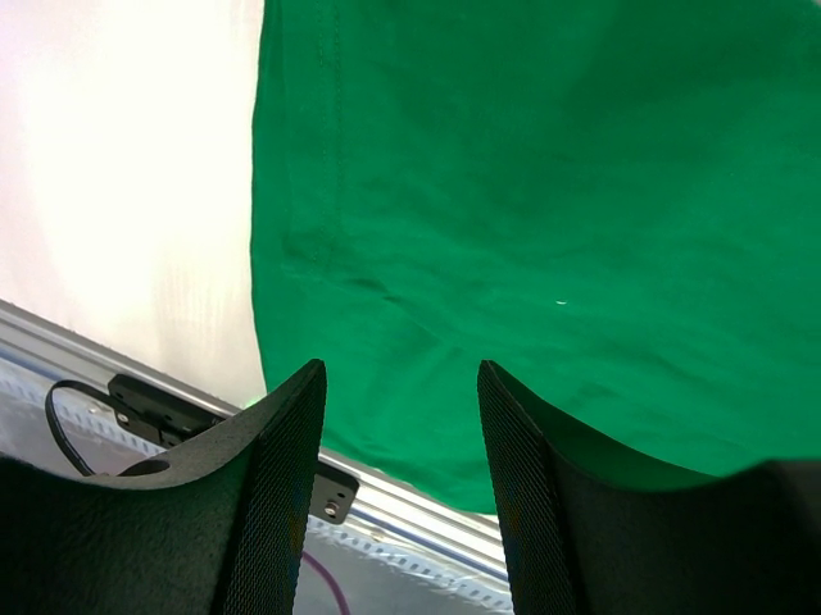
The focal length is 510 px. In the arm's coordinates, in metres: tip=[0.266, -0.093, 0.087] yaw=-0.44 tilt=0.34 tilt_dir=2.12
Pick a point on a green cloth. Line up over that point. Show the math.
Green cloth: at (566, 191)
Where the gripper would land: (452, 247)
Gap right in the image ≈ 0.039 m
Gap up in the image ≈ 0.032 m
Image right, in the arm's axes = (cos(yaw), sin(yaw)) = (cos(-0.44), sin(-0.44)) = (0.905, -0.426)
Image up, in the arm's axes = (-sin(yaw), cos(yaw)) = (0.426, 0.905)
Move = gap right × image right + gap up × image up = 0.039 × (0.905, -0.426) + 0.032 × (0.426, 0.905) = (0.049, 0.012) m
Target = tip + move = (0.266, -0.093) + (0.049, 0.012) = (0.315, -0.081) m
Length of the move = √(0.049² + 0.012²) = 0.050 m
Lined up before moving (within 0.02 m)? 0.050 ≥ 0.02, so no
